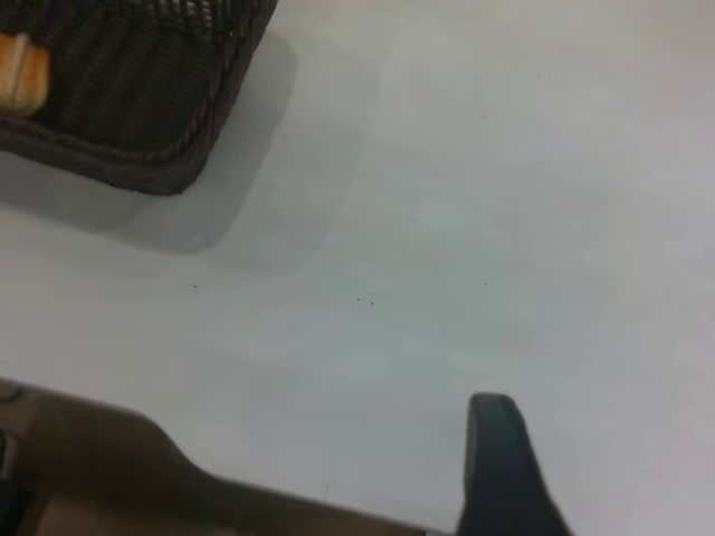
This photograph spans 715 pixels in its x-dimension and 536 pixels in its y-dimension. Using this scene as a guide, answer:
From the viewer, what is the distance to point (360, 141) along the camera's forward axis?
49.1 cm

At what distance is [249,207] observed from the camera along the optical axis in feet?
1.524

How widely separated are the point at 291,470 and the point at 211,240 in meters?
0.159

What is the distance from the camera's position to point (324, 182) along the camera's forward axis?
47.6cm

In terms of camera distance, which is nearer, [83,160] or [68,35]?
[83,160]

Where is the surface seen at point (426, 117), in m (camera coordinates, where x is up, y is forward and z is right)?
(0.115, 0.503, 0.055)

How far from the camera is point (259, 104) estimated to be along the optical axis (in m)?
0.497

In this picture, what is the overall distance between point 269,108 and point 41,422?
25.9 centimetres

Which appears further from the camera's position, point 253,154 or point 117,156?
point 253,154

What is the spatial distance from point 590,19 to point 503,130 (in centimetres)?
13.5

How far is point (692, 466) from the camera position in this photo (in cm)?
41.5

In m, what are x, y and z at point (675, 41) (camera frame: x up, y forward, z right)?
(0.185, 0.547, 0.258)

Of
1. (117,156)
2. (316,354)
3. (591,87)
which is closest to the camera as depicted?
(117,156)

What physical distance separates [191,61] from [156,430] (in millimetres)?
266

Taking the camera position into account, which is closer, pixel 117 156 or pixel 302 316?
pixel 117 156

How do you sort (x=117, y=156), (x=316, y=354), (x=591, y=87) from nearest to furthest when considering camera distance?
1. (x=117, y=156)
2. (x=316, y=354)
3. (x=591, y=87)

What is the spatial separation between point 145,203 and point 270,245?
0.294ft

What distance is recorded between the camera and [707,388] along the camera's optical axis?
0.435 meters

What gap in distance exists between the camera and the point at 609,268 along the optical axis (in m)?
0.464

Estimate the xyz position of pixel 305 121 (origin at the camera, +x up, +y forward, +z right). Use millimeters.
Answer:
(111, 494, -33)

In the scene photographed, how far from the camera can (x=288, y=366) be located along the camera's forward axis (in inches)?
16.64

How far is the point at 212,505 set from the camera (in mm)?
414

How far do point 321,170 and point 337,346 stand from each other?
130mm
